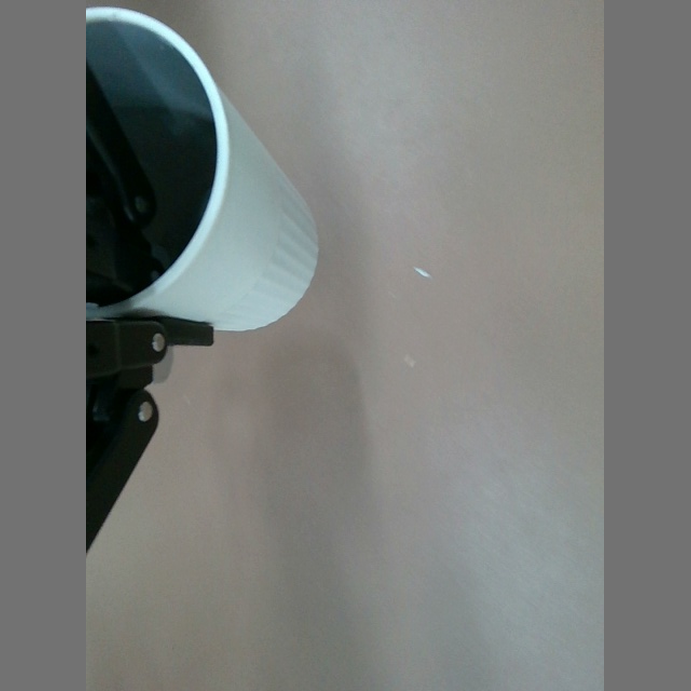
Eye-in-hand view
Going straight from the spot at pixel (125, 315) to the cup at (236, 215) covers 42mm.
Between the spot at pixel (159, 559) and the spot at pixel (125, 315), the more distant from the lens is the spot at pixel (159, 559).
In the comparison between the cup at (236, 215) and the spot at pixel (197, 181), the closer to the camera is the cup at (236, 215).
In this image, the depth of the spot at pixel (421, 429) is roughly 277mm.
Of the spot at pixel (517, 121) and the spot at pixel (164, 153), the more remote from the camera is the spot at pixel (517, 121).
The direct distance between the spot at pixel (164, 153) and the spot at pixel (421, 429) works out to 212mm.
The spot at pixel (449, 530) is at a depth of 268mm.
